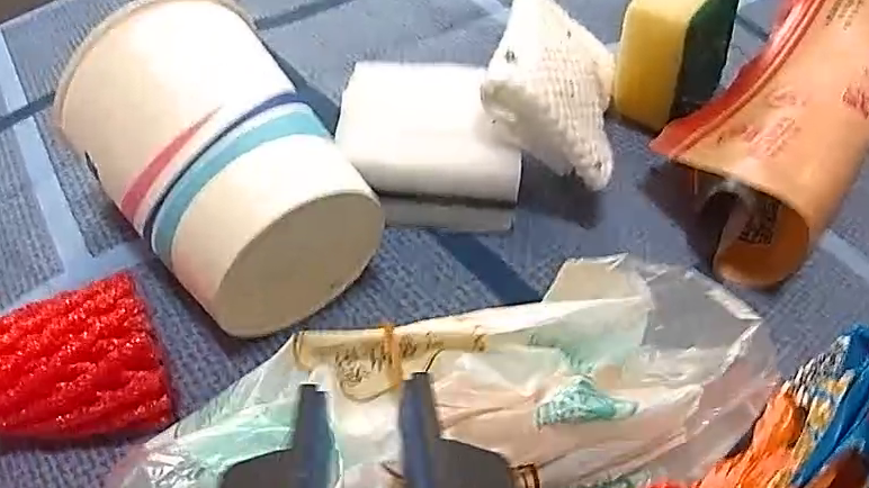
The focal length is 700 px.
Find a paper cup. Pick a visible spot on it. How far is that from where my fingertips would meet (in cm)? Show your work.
Where the fingertips would meet: pixel (352, 408), depth ≈ 13.1 cm
Paper cup: pixel (190, 126), depth ≈ 16.8 cm
Forward = object depth - fingertip depth = 16.8 - 13.1 = 3.7 cm
Right of the fingertips ≈ -4.0 cm
Down from the fingertips ≈ -6.0 cm
Total distance = sqrt(forward^2 + right^2 + down^2) = sqrt(3.7^2 + (-4.0)^2 + (-6.0)^2) = 8.1 cm
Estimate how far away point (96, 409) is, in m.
0.156
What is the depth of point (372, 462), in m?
0.114
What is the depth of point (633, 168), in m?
0.229
